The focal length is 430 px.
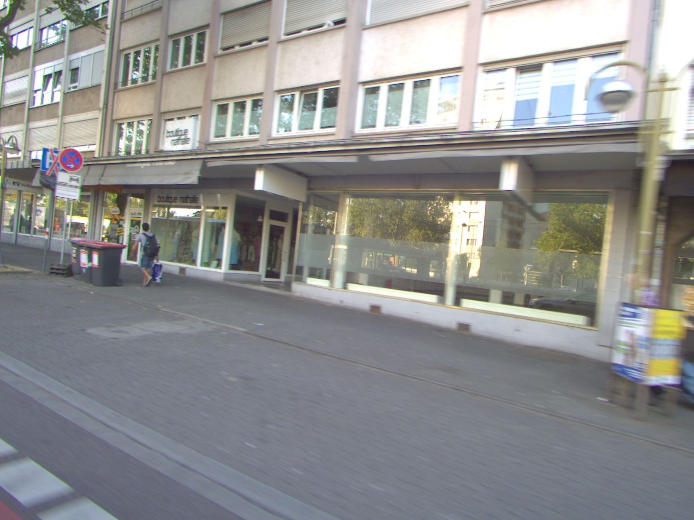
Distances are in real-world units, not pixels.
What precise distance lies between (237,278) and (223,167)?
146 inches

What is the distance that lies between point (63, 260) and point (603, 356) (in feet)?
59.9

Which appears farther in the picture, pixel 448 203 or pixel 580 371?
pixel 448 203

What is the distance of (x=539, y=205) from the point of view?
10443 millimetres

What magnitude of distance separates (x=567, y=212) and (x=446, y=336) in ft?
16.6

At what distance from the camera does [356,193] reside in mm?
11805

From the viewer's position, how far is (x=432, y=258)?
1007 cm

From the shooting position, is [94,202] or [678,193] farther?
[94,202]

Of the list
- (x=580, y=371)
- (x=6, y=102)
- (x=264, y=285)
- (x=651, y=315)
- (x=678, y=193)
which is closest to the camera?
(x=651, y=315)

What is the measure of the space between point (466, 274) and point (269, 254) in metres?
10.8

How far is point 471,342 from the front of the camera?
853cm

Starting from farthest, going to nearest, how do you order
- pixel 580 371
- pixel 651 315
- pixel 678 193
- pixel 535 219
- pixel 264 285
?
pixel 264 285 → pixel 535 219 → pixel 580 371 → pixel 678 193 → pixel 651 315

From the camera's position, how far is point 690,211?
287 inches

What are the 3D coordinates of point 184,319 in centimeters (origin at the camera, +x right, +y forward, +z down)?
(-310, 832, 109)

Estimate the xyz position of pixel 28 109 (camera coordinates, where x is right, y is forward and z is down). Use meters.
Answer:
(-16.36, 23.20, -7.44)

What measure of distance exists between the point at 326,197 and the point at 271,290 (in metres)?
3.20

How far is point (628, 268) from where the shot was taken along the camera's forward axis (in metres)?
7.84

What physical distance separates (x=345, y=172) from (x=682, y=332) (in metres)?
8.06

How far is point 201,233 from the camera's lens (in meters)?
14.9

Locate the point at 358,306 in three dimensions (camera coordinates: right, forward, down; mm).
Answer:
(304, 11165, 1176)

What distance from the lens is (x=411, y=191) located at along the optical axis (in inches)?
418

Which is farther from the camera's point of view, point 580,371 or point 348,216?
point 348,216

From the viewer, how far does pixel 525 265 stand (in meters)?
8.89
